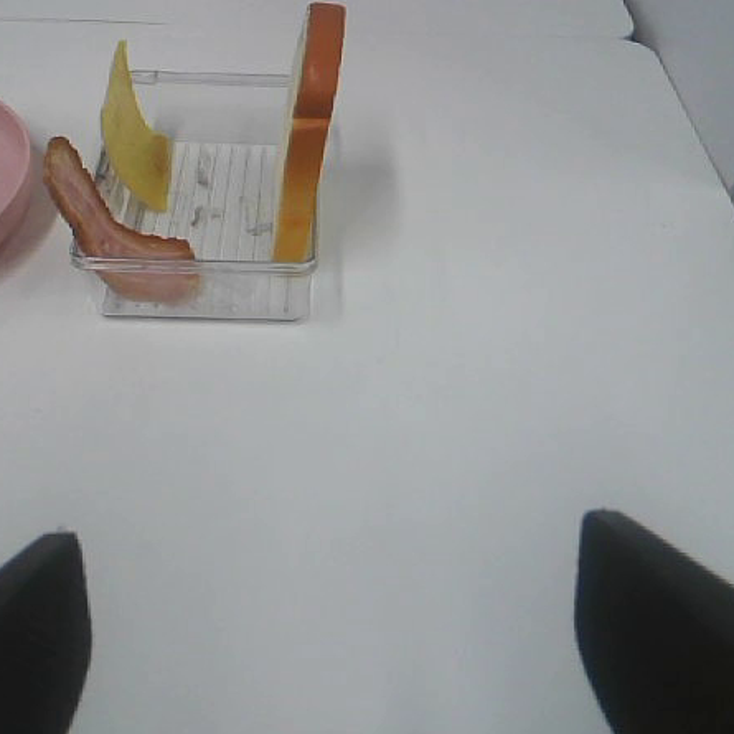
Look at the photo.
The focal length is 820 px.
the bacon strip lateral displacement from the fingertips: Left by 112 mm.
the bacon strip forward offset from the gripper tips along the gripper's axis: 347 mm.
